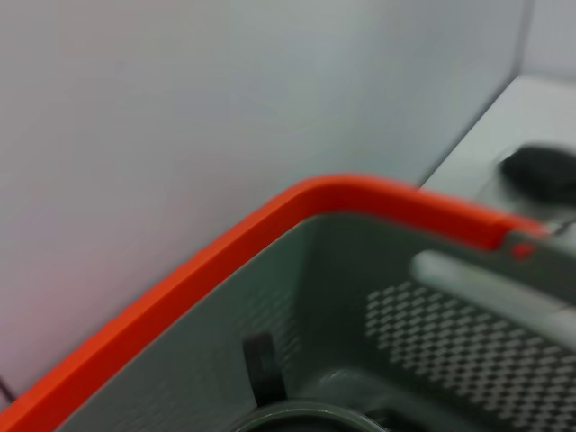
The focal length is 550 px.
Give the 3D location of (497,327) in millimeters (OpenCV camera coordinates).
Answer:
(129, 65, 334)

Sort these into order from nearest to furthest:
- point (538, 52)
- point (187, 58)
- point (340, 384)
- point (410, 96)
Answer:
point (187, 58) < point (340, 384) < point (410, 96) < point (538, 52)

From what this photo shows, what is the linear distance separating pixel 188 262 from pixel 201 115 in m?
0.08

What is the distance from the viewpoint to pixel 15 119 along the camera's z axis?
0.22m

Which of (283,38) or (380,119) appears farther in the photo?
(380,119)

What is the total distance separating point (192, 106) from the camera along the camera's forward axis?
293 millimetres

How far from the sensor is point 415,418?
402mm

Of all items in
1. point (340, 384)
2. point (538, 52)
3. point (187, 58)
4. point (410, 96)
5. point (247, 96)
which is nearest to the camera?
point (187, 58)

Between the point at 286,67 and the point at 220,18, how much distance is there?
0.07m

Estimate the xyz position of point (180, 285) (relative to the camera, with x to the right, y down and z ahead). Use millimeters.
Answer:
(-51, 33, 275)

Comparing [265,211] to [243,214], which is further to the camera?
[243,214]

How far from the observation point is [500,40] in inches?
27.66

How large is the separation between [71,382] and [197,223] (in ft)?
0.39

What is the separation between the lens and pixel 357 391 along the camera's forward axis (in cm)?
42.6

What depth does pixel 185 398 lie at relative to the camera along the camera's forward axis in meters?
0.32

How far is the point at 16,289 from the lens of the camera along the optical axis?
24.5 cm

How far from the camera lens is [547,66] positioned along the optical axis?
2.606 ft

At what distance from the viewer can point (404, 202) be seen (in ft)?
1.05

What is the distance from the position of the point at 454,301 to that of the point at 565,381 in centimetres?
7.5

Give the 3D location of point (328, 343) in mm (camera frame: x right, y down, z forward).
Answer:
(35, 94, 415)

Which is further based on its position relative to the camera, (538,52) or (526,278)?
(538,52)

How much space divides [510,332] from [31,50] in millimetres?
291

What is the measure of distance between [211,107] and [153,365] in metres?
0.14
